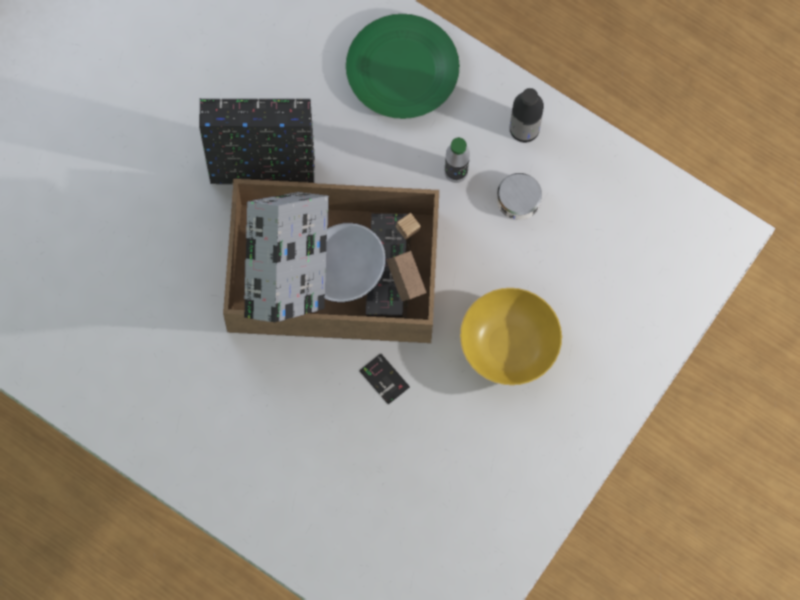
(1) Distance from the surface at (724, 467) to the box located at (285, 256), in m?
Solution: approx. 1.52 m
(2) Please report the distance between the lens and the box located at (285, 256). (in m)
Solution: approx. 3.99 m
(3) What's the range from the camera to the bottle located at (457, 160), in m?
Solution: approx. 4.21 m
